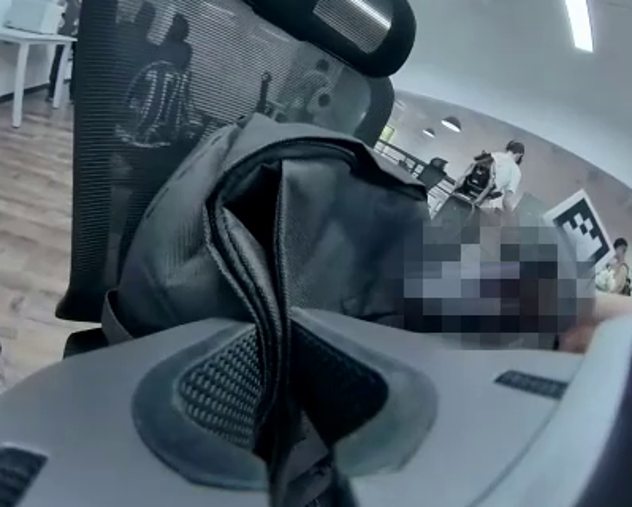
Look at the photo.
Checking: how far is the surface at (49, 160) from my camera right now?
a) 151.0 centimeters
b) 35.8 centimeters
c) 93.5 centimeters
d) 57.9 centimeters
c

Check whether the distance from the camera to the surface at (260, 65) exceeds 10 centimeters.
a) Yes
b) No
a

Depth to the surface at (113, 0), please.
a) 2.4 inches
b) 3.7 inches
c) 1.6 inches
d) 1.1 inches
b

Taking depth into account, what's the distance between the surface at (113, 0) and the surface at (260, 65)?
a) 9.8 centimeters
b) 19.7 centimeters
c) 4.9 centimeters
b

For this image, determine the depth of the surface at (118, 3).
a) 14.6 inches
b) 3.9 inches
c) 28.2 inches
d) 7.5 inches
b

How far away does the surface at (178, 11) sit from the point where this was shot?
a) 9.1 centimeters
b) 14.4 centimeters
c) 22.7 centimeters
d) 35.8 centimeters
b

